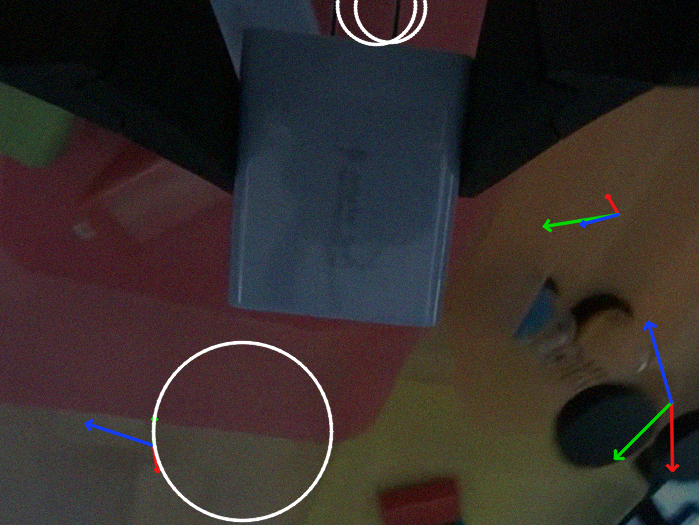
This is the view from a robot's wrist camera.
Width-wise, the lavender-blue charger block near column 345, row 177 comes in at 43 millimetres.
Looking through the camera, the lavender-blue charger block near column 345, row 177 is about 91 millimetres away.
